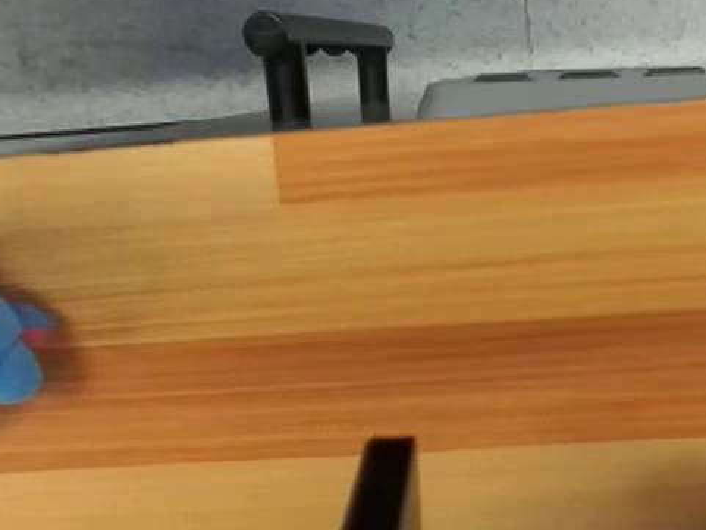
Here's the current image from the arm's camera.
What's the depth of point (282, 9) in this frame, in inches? Looks like 33.7 in.
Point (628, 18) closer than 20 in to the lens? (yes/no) No
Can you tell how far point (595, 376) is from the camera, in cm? I'd estimate 24.6 cm.
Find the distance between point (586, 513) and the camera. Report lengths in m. I'd say 0.252 m.
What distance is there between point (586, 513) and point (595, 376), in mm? Approximately 35 mm.
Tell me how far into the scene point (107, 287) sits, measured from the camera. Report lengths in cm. 27.1 cm.
